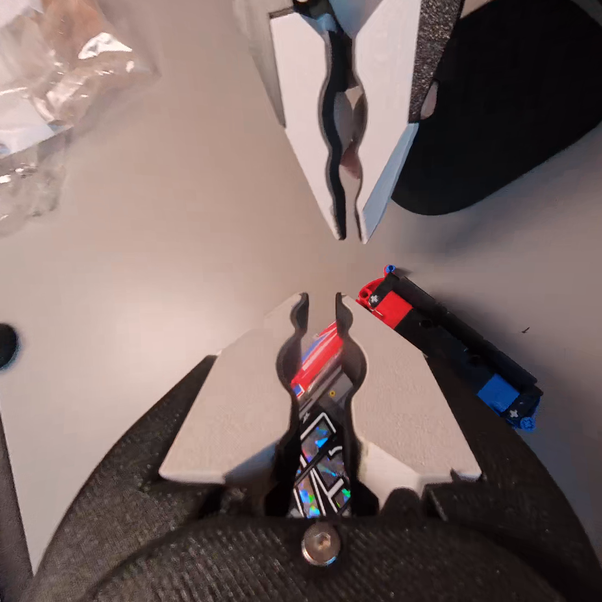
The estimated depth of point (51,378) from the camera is 28 centimeters.
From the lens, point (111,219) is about 31 centimeters away.
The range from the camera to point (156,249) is 29 centimeters.
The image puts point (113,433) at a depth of 26 centimeters.
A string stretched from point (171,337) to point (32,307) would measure 14 centimeters.
